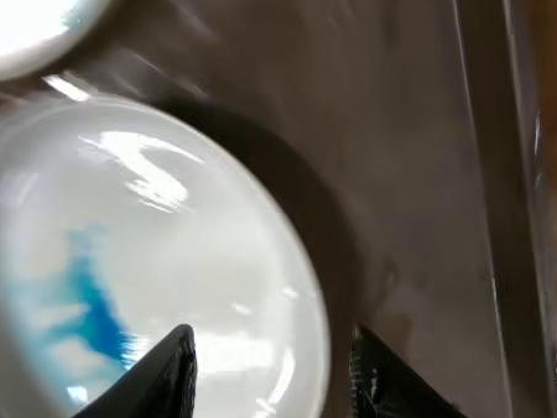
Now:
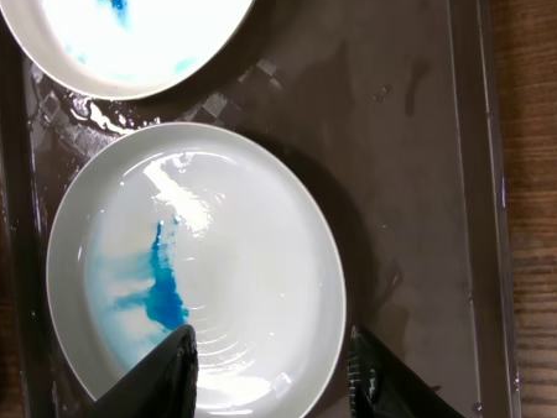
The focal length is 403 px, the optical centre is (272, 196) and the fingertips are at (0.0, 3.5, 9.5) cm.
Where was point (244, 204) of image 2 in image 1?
[181, 199]
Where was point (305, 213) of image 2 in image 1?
[261, 209]
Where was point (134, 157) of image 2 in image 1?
[28, 148]
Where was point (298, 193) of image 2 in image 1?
[249, 186]
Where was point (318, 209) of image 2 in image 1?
[276, 205]
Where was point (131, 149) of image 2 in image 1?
[20, 137]
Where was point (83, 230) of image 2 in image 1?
out of view
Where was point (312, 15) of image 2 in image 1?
out of view
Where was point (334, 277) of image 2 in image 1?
[308, 287]
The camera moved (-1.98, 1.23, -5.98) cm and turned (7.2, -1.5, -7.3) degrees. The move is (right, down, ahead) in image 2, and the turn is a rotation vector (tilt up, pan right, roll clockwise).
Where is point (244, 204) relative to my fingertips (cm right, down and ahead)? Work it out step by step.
In image 1: (181, 199)
Lens distortion: small
With the camera's turn undone = (181, 199) rotated by (-7.2, 1.5, 7.3) degrees = (189, 239)
Shift in x = 189 − 244 = -55 px
Pixels from centre = 189 − 272 = -83 px
Depth = (focal length × move right − pixels from centre × move ahead) ÷ shift = (403 × (-1.98) − (-83) × (-5.98)) ÷ (-55) = (-797.94 − 496.34) ÷ (-55) = -1294.28 ÷ (-55) = 23.5 cm
Right of the camera = (x − centre x) × depth ÷ focal length = (244 − 272) × 23.5 ÷ 403 = -1.6 cm
Down from the camera = (y − centre y) × depth ÷ focal length = (204 − 196) × 23.5 ÷ 403 = 0.5 cm
From the fingertips = (right, down, depth) − fingertips = (-1.6, 0.5, 23.5) − (0.0, 3.5, 9.5) = (-1.6, -3.0, 14.0) cm
Between the fingers? no
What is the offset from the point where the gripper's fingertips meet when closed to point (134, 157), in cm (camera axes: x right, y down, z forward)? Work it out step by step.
In image 1: (28, 148)
Lens distortion: small
With the camera's turn undone = (28, 148) rotated by (-7.2, 1.5, 7.3) degrees = (50, 170)
Shift in x = 50 − 134 = -84 px
Pixels from centre = 50 − 272 = -222 px
Depth = (focal length × move right − pixels from centre × move ahead) ÷ shift = (403 × (-1.98) − (-222) × (-5.98)) ÷ (-84) = (-797.94 − 1327.56) ÷ (-84) = -2125.5 ÷ (-84) = 25.3 cm
Right of the camera = (x − centre x) × depth ÷ focal length = (134 − 272) × 25.3 ÷ 403 = -8.7 cm
Down from the camera = (y − centre y) × depth ÷ focal length = (157 − 196) × 25.3 ÷ 403 = -2.4 cm
From the fingertips = (right, down, depth) − fingertips = (-8.7, -2.4, 25.3) − (0.0, 3.5, 9.5) = (-8.7, -5.9, 15.8) cm
Between the fingers? no
